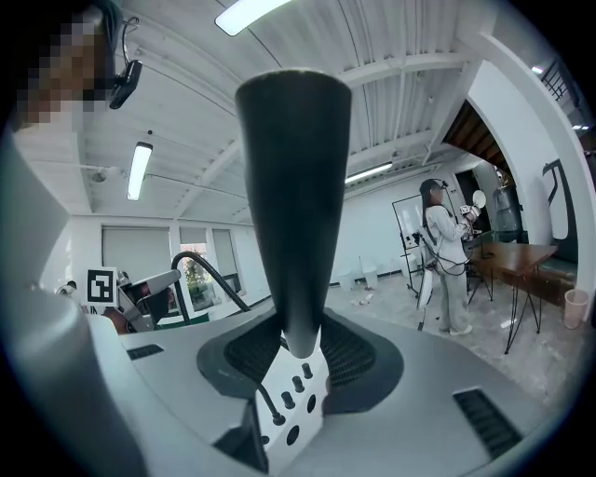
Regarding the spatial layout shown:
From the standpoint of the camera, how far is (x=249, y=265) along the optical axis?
176.96 inches

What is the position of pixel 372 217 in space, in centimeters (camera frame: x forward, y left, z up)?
(378.7, -205.3, 67.6)

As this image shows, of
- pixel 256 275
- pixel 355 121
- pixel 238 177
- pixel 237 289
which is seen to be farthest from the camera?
pixel 256 275

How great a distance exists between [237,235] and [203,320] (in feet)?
9.342

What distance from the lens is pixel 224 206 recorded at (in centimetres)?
338.4

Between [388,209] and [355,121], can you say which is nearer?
[355,121]

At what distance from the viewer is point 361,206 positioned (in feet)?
12.835

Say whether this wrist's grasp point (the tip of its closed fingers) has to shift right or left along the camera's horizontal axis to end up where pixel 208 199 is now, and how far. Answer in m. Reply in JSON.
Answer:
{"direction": "left", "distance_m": 2.132}

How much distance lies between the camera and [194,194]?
2.170m

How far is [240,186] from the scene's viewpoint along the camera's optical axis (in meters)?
2.770

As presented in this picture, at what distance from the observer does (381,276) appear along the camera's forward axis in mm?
3712

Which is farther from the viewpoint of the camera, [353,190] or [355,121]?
[353,190]

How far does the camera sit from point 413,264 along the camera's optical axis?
8.343 feet

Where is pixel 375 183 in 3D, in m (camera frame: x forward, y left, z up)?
(3.391, -2.023, 1.570)

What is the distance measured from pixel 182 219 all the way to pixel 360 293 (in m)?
4.833

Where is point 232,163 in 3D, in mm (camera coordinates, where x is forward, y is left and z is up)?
(2023, 1145, 1287)

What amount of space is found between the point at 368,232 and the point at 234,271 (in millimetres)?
4282

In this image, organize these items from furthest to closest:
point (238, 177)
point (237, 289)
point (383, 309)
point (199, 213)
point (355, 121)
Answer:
1. point (237, 289)
2. point (199, 213)
3. point (238, 177)
4. point (383, 309)
5. point (355, 121)

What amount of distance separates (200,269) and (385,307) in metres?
4.290

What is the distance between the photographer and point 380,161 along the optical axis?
2.842m

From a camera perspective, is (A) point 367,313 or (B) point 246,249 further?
(B) point 246,249

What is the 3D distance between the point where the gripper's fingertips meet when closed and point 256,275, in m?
4.943

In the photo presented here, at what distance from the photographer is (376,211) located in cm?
372.2

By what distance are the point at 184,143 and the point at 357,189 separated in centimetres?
387.3

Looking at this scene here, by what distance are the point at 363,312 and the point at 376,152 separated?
3037 millimetres

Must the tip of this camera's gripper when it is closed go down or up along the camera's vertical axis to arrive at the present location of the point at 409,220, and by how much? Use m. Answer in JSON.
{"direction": "up", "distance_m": 0.430}

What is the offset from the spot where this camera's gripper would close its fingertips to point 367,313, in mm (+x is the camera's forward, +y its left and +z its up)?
(2011, -1139, -1192)
